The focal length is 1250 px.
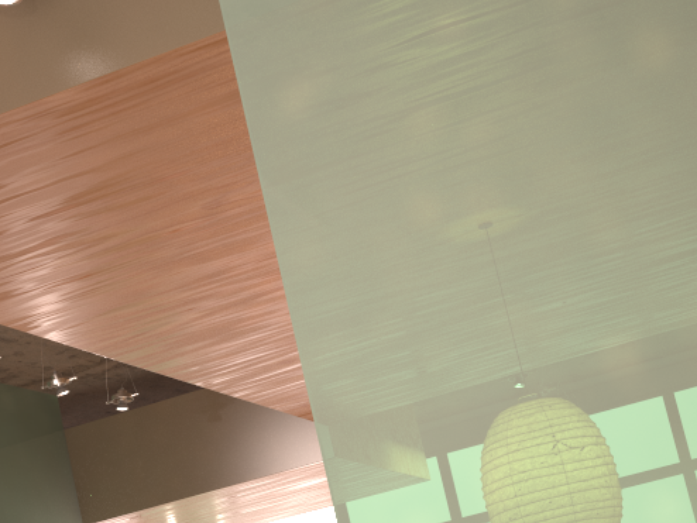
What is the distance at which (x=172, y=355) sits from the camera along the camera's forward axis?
4.61 metres

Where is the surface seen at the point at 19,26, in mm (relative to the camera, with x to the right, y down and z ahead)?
(-653, -459, 2611)

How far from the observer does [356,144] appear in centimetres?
118

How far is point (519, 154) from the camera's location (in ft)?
3.69

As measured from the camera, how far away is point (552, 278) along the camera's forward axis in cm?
109

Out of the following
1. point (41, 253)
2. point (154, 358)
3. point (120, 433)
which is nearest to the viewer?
point (41, 253)

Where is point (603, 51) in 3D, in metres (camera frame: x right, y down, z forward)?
(0.22, -0.18, 1.12)

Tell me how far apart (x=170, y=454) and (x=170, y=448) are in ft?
0.10

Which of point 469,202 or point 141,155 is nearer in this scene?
point 469,202

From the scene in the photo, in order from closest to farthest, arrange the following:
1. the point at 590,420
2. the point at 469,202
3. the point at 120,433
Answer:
the point at 590,420
the point at 469,202
the point at 120,433

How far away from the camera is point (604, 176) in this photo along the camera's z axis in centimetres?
110

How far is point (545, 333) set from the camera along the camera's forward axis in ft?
3.55

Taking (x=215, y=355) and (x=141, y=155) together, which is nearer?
(x=141, y=155)

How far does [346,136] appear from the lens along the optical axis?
3.87ft

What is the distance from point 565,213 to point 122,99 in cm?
169

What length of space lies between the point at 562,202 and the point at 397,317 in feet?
0.58

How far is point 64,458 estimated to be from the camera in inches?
279

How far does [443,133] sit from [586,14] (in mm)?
159

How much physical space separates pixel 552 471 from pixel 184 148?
78.7 inches

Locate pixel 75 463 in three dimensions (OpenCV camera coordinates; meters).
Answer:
(-1.57, 1.15, 7.12)

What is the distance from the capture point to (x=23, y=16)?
103 inches

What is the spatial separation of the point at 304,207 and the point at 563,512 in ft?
1.21

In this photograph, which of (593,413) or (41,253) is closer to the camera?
(593,413)
